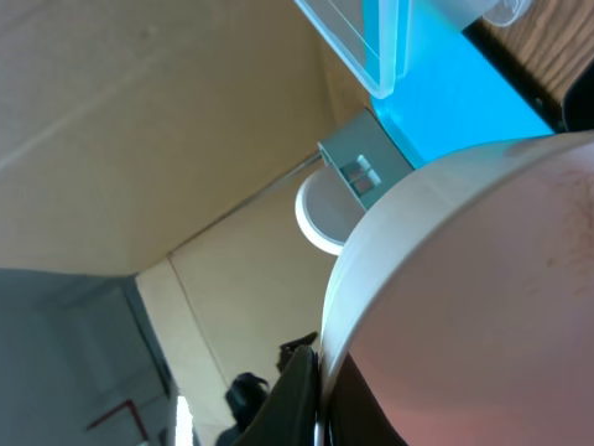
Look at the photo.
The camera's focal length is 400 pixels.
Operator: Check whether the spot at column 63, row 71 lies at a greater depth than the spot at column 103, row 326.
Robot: No.
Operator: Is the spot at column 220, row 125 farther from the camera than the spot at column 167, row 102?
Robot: Yes.
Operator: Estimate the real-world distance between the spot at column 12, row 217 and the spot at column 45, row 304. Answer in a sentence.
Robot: The distance from the spot at column 12, row 217 to the spot at column 45, row 304 is 176.5 cm.
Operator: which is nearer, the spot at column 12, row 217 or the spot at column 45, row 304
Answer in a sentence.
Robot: In this photo, of the spot at column 12, row 217 and the spot at column 45, row 304, the one closer to the camera is the spot at column 12, row 217.
